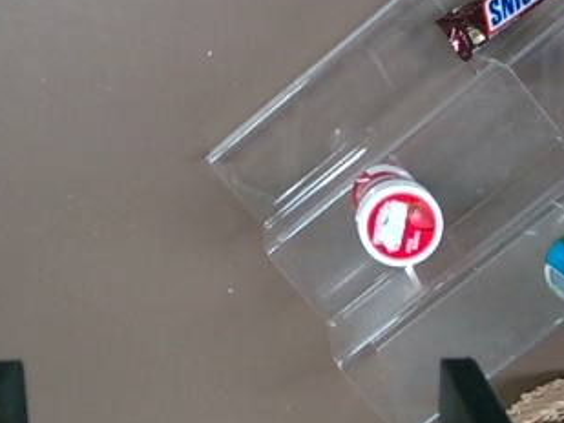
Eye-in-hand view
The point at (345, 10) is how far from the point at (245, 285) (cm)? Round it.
25 centimeters
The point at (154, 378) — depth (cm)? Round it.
66 centimeters
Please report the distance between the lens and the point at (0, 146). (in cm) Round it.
61 centimeters
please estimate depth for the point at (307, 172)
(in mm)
605 millimeters
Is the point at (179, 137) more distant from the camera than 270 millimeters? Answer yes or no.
yes
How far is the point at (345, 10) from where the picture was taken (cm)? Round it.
57 centimeters
